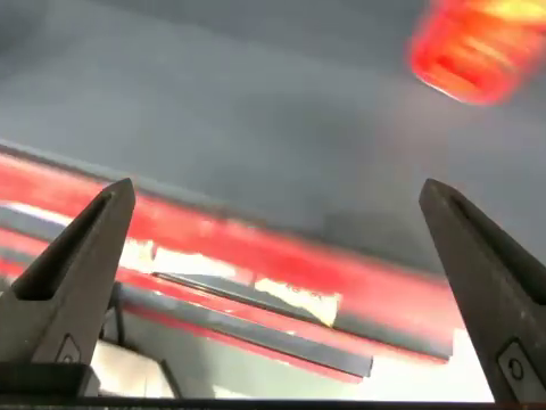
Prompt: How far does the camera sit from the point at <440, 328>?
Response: 24.2 centimeters

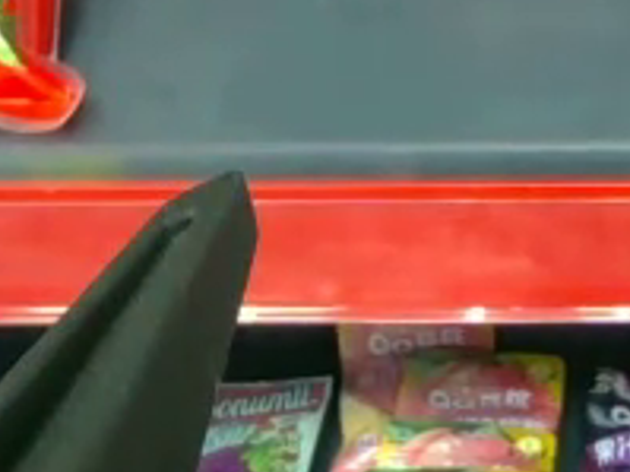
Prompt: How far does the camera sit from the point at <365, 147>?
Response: 28.8 centimeters

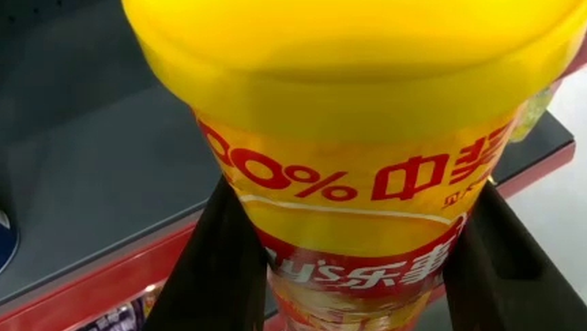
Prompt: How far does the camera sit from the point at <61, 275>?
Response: 33.2 centimeters

